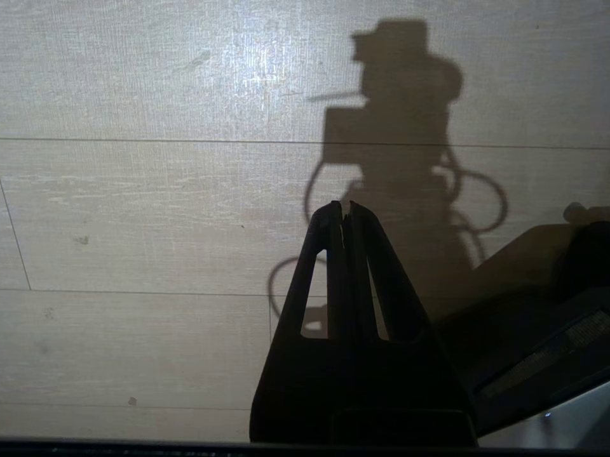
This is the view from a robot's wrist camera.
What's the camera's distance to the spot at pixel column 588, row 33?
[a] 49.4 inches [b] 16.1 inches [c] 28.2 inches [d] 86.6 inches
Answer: [b]
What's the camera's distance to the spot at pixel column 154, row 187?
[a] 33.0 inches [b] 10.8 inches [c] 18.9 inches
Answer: [c]
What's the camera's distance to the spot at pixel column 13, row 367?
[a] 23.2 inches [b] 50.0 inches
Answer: [a]
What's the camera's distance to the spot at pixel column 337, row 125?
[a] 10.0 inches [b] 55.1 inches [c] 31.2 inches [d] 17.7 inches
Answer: [d]
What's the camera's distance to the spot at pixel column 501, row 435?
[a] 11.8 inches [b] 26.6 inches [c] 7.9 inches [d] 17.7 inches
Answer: [a]
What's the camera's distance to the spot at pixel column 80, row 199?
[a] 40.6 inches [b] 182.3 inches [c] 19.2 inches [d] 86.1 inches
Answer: [c]
